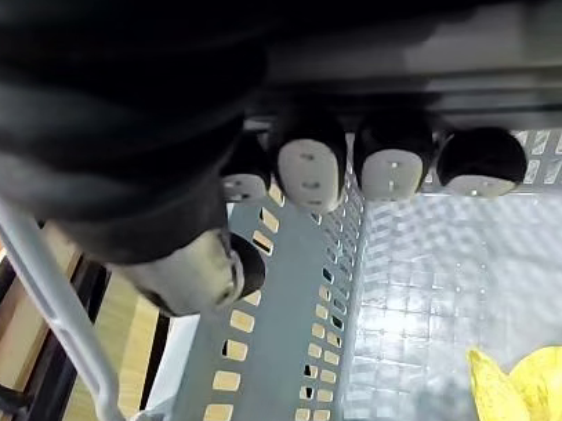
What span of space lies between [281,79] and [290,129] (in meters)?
0.01

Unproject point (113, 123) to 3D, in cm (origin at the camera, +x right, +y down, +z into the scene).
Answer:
(-2.0, -1.1, 5.3)

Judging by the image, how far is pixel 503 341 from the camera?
0.933 ft

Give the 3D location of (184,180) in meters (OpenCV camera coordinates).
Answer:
(-0.014, -0.005, 0.064)

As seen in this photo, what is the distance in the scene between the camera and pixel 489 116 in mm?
84

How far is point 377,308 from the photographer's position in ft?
1.05

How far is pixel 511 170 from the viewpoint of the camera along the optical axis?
0.09 m

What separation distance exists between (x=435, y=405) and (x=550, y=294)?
11.4 cm

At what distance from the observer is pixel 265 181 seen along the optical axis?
10.0 centimetres

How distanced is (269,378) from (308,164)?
0.16m

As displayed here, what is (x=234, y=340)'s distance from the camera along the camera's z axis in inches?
7.29

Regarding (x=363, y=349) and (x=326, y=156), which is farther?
(x=363, y=349)

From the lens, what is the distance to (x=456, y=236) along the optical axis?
32.3 centimetres

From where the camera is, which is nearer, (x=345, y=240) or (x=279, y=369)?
(x=279, y=369)

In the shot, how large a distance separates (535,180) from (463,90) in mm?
279

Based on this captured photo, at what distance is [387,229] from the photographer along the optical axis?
342mm

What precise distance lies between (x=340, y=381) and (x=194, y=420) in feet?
0.55

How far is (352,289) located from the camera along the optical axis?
1.069 ft

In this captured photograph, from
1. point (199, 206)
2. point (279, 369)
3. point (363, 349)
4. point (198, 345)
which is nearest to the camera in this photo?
point (199, 206)

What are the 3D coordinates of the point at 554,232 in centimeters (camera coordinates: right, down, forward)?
(20.7, 1.7, 30.2)

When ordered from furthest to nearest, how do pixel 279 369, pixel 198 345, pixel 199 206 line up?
pixel 279 369 → pixel 198 345 → pixel 199 206

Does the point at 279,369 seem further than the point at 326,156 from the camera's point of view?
Yes
